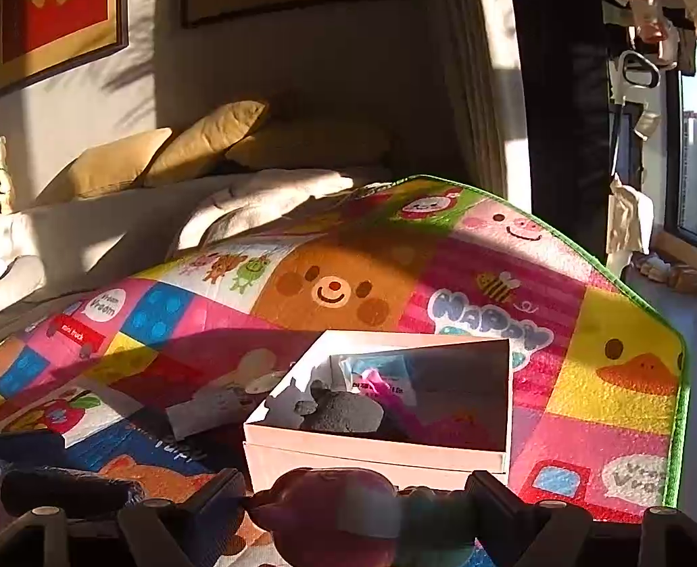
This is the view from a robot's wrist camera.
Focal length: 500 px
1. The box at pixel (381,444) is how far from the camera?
33.2cm
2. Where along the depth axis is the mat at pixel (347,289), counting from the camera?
63.4cm
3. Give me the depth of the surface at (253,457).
37.0cm
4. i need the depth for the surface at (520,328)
55.8cm
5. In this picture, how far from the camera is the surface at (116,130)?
156.8cm
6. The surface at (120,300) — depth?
74.1cm
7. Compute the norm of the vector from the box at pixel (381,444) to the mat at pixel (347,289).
32.0cm
